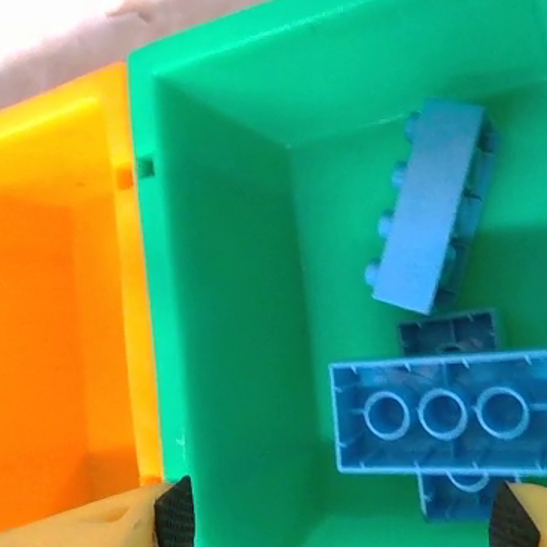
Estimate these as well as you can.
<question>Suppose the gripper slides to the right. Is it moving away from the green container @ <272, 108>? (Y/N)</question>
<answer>Y</answer>
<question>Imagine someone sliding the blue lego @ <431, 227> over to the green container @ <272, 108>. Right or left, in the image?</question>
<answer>left</answer>
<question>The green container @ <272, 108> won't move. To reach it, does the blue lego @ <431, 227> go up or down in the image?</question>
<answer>up</answer>
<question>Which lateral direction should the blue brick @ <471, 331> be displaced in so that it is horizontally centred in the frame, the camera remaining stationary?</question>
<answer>left</answer>
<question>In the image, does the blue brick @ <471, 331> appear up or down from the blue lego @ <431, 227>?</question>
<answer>down</answer>
